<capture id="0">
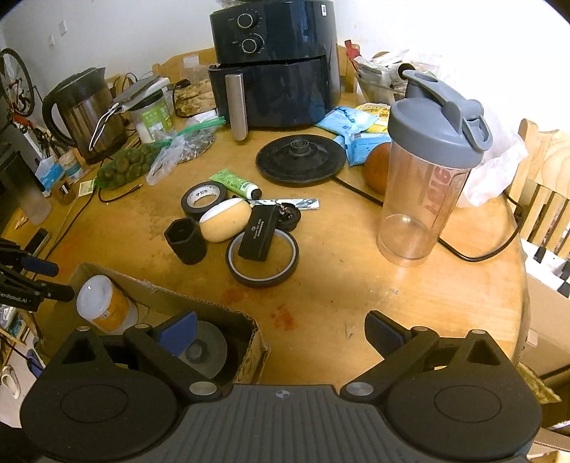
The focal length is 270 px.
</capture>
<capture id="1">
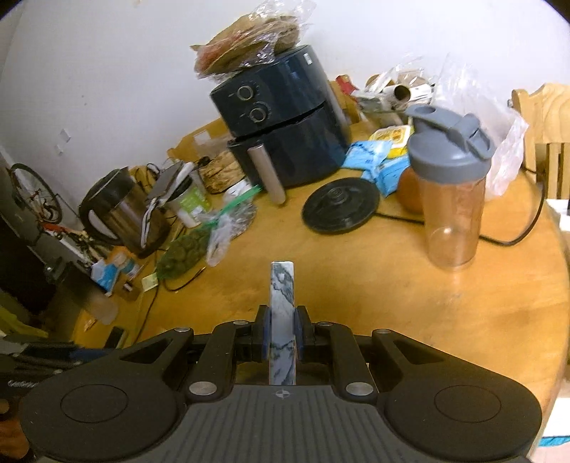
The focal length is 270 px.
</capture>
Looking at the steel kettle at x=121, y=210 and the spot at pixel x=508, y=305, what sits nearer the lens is the spot at pixel x=508, y=305.
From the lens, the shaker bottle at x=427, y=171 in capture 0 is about nineteen centimetres away.
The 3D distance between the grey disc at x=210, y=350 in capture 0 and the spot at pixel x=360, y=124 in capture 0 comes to forty-six centimetres.
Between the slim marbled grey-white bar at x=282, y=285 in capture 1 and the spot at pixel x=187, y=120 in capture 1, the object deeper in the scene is the spot at pixel x=187, y=120 in capture 1.
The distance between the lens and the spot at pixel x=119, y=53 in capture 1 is seventy-six centimetres.
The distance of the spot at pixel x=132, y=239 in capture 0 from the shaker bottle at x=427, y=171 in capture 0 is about forty centimetres.
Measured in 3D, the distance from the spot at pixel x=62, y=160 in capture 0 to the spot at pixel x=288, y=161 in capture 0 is sixty centimetres.
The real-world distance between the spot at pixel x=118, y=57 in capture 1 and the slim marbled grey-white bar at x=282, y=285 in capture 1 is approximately one hundred twenty-eight centimetres.
